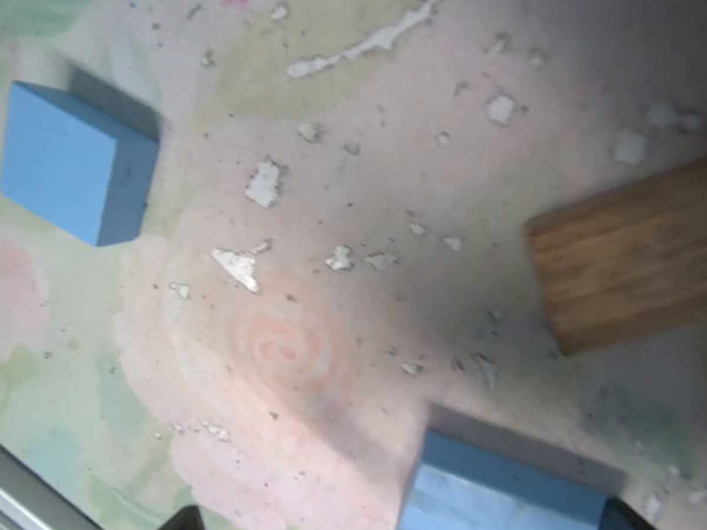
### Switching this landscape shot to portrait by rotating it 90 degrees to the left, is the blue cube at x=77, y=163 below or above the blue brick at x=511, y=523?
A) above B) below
B

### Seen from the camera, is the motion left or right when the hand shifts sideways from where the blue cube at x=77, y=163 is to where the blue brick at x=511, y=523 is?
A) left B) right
B

